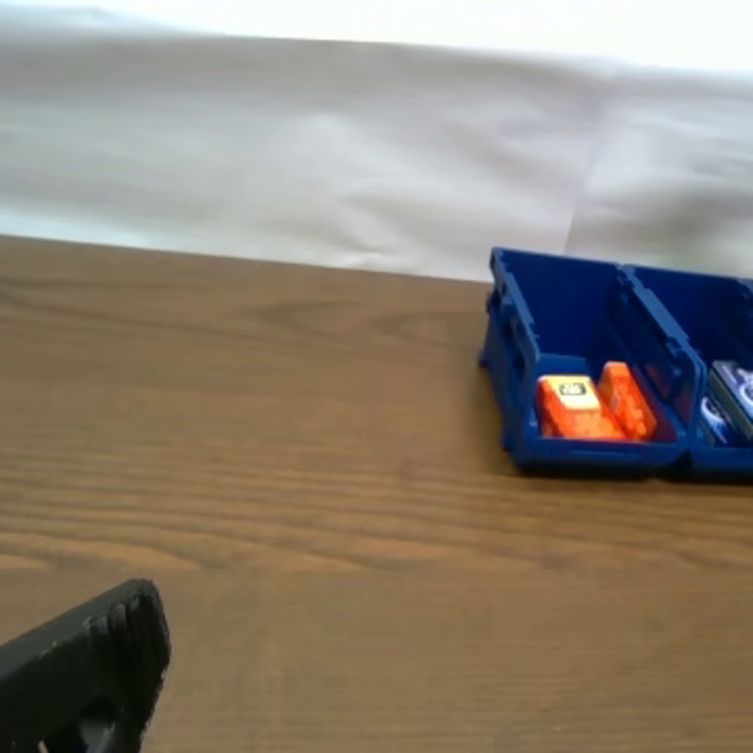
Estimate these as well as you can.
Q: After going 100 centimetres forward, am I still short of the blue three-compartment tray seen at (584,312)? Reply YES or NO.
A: NO
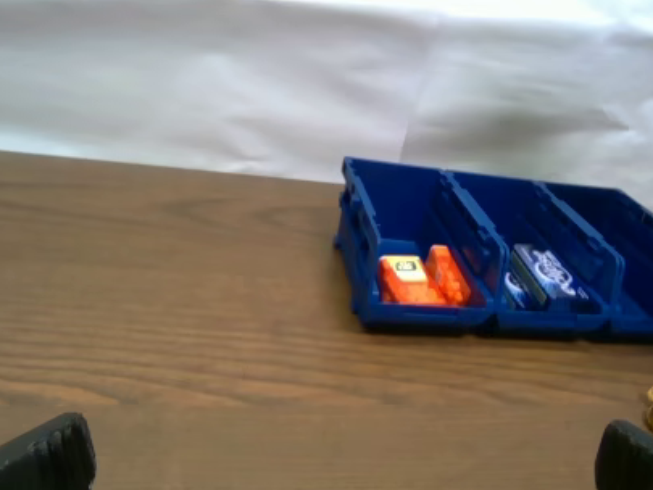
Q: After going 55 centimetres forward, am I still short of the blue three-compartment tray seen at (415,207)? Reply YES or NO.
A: NO
